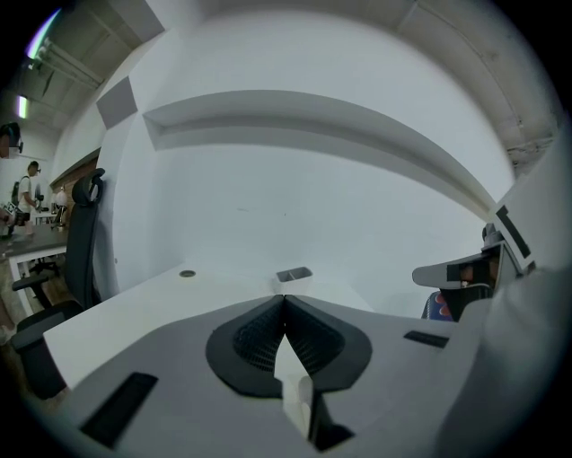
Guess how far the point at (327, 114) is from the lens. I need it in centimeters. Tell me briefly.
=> The point at (327, 114) is at a depth of 42.5 cm.
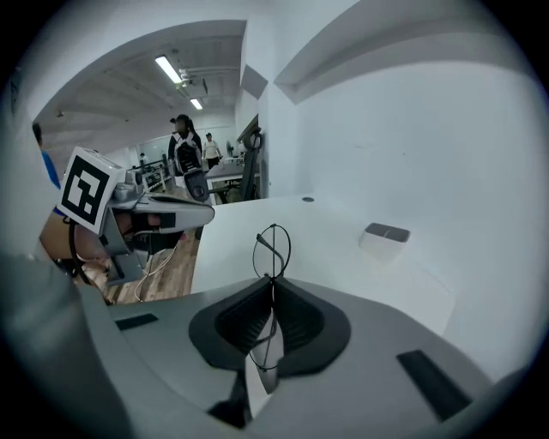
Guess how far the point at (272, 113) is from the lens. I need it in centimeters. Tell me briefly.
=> The point at (272, 113) is at a depth of 72.8 cm.
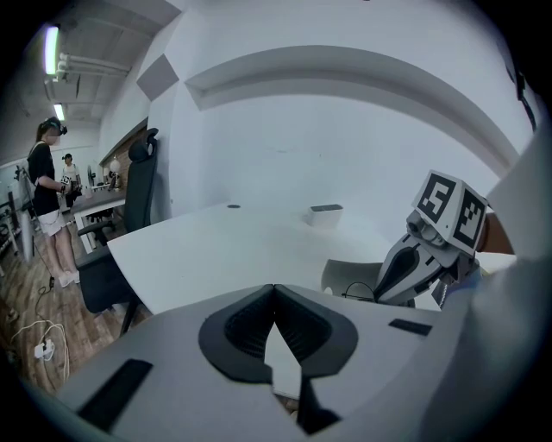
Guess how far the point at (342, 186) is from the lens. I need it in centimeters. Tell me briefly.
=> The point at (342, 186) is at a depth of 52.1 cm.
